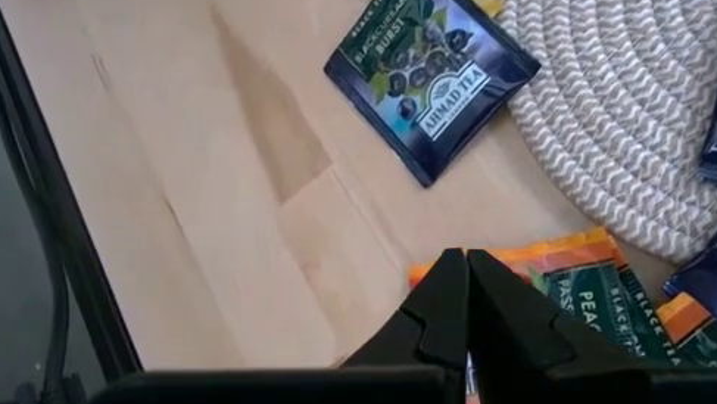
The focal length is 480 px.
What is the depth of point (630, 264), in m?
0.162
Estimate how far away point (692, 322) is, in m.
0.147
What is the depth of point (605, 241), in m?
0.161
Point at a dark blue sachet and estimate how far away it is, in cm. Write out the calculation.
Location: (426, 67)
Opposite edges: (368, 120), (476, 6)
Size in pixels = sqrt((476 - 368)**2 + (120 - 6)**2) = 157 px
Physical size ~ 6.4 cm
Depth = focal length * physical size / size in pixels = 480 * 6.4 / 157 = 19.6 cm
